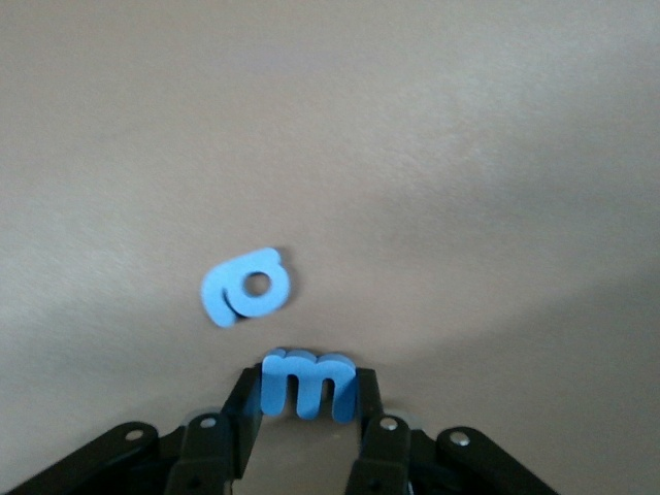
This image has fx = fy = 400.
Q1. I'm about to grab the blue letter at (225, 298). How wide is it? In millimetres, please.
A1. Just about 23 mm.

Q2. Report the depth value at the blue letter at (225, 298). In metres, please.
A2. The depth is 0.151 m.

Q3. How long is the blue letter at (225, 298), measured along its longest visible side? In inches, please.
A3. Looks like 1.3 in.

